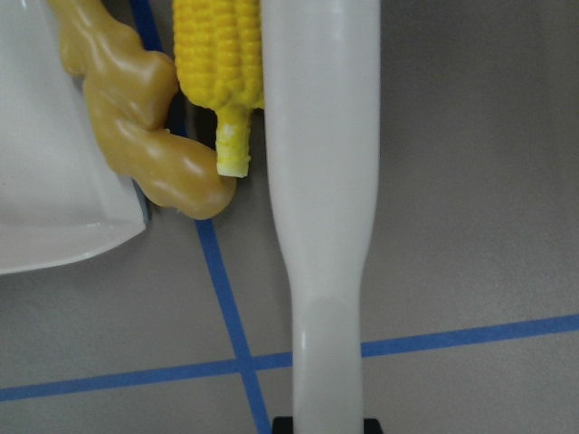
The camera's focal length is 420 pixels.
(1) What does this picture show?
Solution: A long white object reaches down over a grey surface with blue lines, beside a yellow toy corn cob, a lumpy tan object and part of a white dish-like item.
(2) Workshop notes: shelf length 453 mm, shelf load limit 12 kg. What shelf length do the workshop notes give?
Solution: 453 mm
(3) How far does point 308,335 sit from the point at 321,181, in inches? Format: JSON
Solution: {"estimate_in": 1.8}
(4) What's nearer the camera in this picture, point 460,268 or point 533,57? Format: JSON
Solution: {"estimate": "point 533,57"}
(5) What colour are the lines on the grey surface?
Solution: Blue
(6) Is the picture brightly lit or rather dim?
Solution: Rather dim
